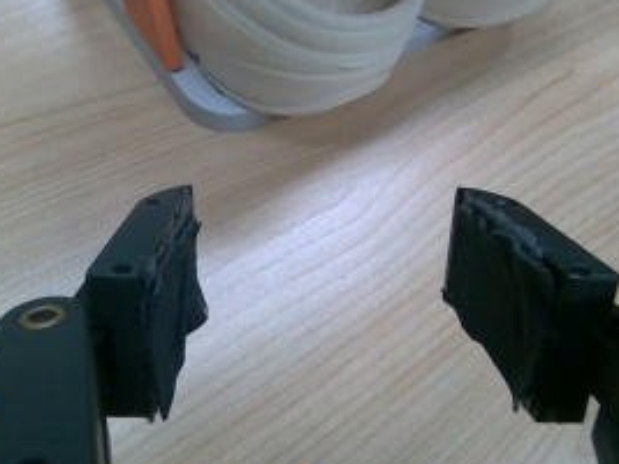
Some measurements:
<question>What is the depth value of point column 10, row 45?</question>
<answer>8 inches</answer>
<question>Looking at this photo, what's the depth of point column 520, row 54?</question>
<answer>11 inches</answer>
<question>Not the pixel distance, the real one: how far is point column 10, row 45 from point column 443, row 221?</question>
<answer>8 inches</answer>
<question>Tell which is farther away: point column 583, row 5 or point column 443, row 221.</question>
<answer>Point column 583, row 5</answer>
